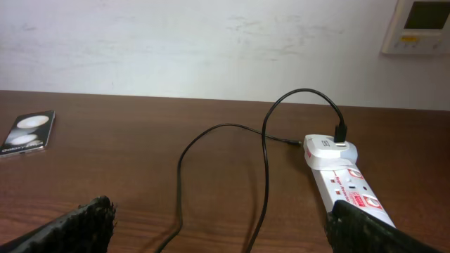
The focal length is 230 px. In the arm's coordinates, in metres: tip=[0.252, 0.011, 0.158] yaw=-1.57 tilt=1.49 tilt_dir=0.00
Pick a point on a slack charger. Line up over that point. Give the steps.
Slack charger: pixel (266, 169)
Where the gripper would land: below the picture
Error right in the picture ≈ 0.070 m
Error up in the picture ≈ 0.233 m
Picture right, in the arm's axes = (cos(yaw), sin(yaw)) = (cos(-1.57), sin(-1.57)) = (0.001, -1.000)
Picture up, in the arm's axes = (-sin(yaw), cos(yaw)) = (1.000, 0.001)
Move = error right × picture right + error up × picture up = 0.070 × (0.001, -1.000) + 0.233 × (1.000, 0.001) = (0.233, -0.070) m
New position = tip + move = (0.252, 0.011) + (0.233, -0.070) = (0.485, -0.059) m
Length of the move = √(0.233² + (-0.070)²) = 0.243 m
Already lined up (within 0.02 m)? 0.243 ≥ 0.02, so no
